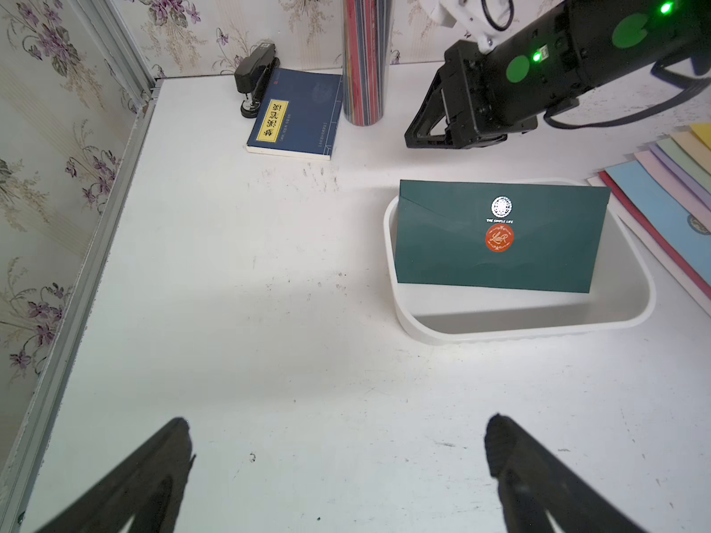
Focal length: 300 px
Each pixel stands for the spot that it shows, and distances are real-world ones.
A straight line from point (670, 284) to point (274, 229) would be 47 centimetres long.
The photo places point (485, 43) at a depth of 24 centimetres.
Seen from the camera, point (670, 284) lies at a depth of 36 centimetres.
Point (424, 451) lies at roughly 28 centimetres from the camera.
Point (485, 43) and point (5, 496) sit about 59 centimetres from each other.
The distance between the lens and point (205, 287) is 35 centimetres.
